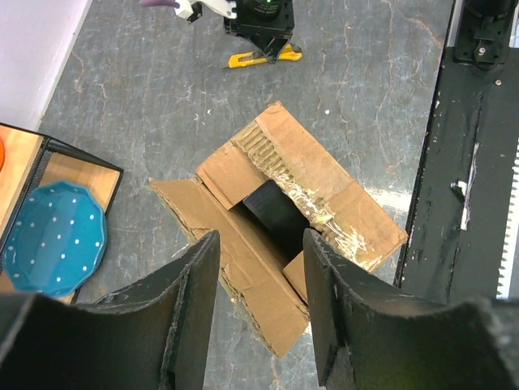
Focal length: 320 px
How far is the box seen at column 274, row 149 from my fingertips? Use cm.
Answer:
Approximately 14.5 cm.
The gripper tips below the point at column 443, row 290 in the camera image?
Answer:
No.
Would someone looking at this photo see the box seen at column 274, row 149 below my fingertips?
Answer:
No.
